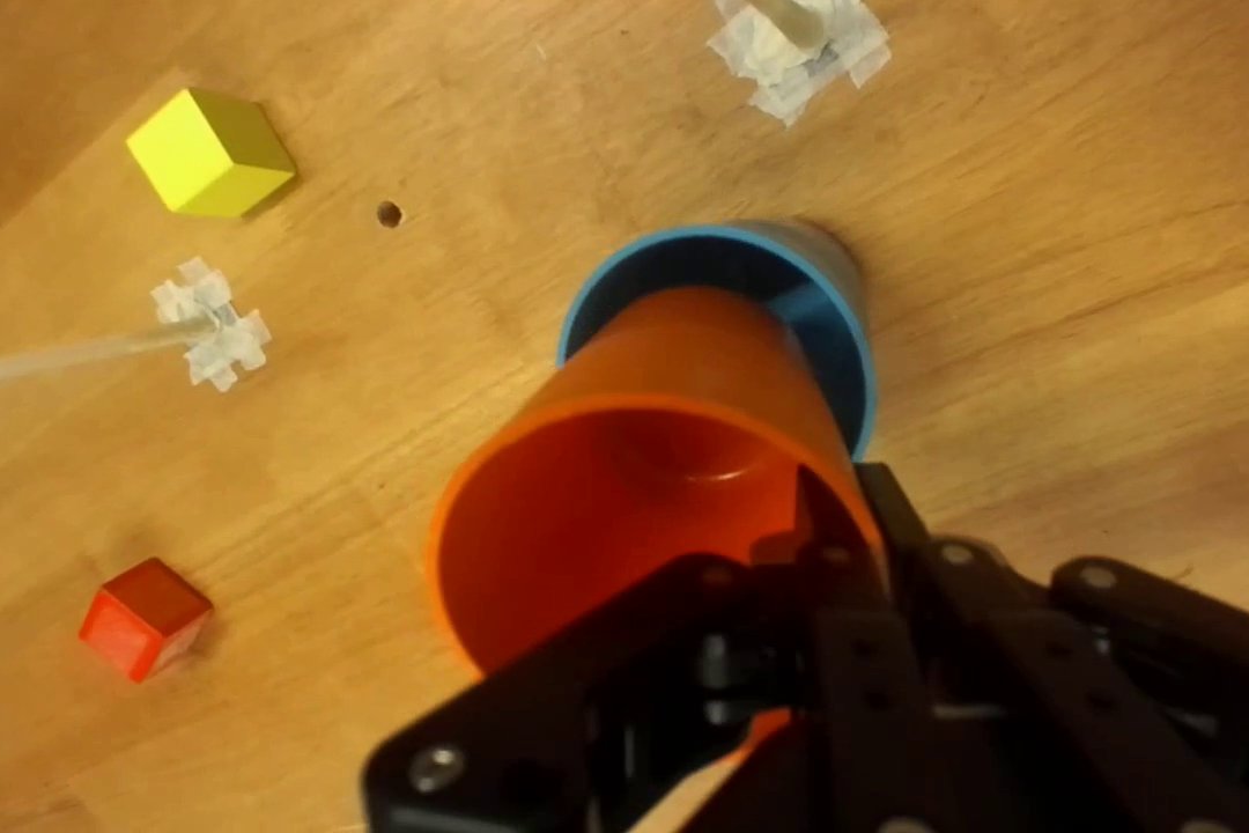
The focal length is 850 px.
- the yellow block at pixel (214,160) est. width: 4 cm
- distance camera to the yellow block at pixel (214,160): 28 cm
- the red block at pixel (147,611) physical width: 5 cm
